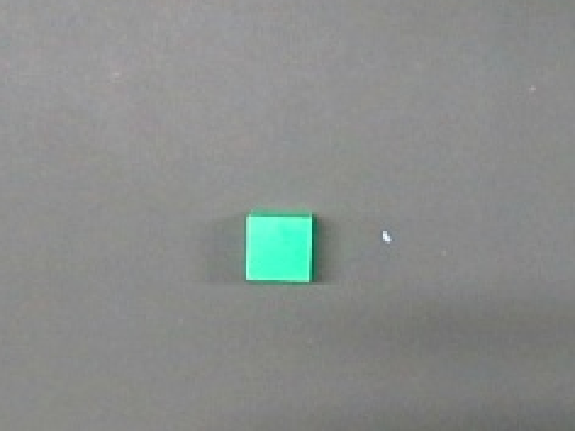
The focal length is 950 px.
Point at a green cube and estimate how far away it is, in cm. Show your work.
Position in the image: (278, 239)
Endpoints: (278, 213), (278, 281)
Size in the image = 281 - 213 = 68 px
Actual size ~ 3.7 cm
Depth = focal length * actual size / size in the image = 950 * 3.7 / 68 = 51.7 cm
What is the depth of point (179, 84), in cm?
53.6
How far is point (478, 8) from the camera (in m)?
0.518
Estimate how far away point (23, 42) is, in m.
0.538
